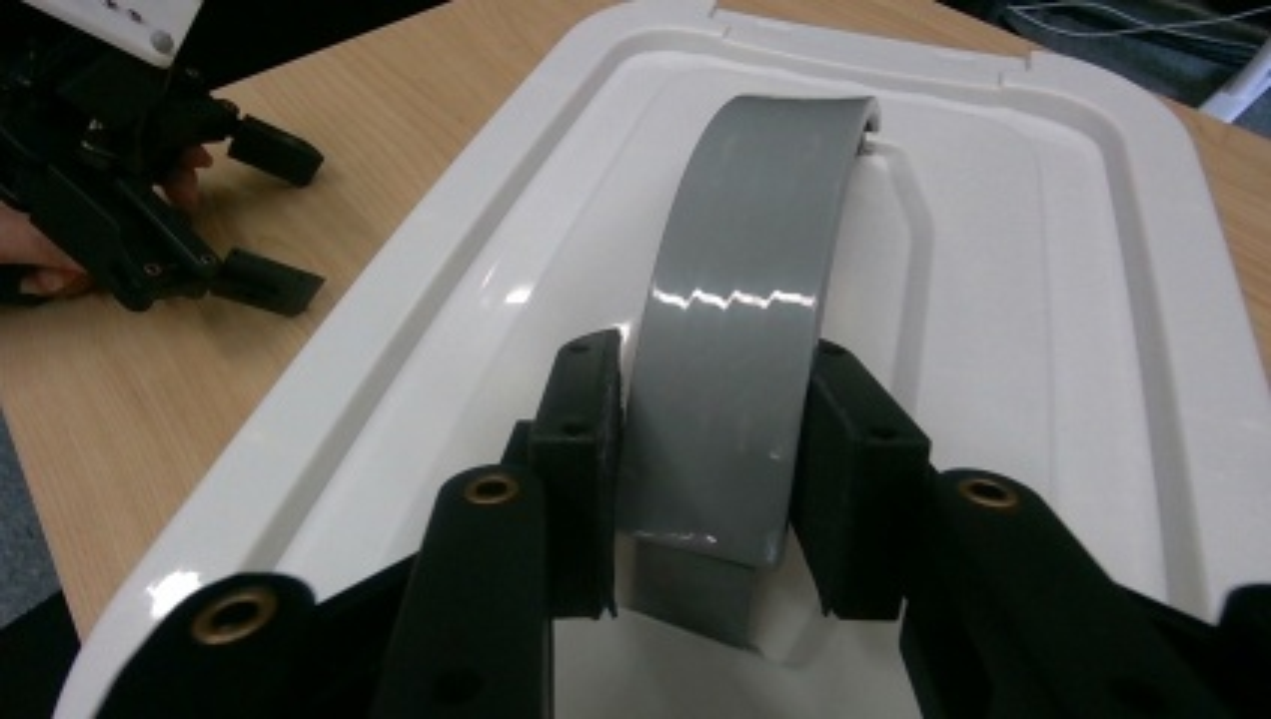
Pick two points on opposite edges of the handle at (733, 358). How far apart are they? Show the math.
Actual span ≈ 2.0 cm
Edge pixels: (639, 340), (806, 373)
Apparent span = sqrt((806 - 639)^2 + (373 - 340)^2) = 170 px
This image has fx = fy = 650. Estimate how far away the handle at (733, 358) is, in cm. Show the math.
Depth = focal length * actual span / apparent span = 650 * 2.0 / 170 = 7.6 cm
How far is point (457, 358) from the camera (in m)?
0.121
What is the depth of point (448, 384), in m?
0.116
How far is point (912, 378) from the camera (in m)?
0.107
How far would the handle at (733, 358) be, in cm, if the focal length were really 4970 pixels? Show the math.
Depth = focal length * actual span / apparent span = 4970 * 2.0 / 170 = 58.5 cm
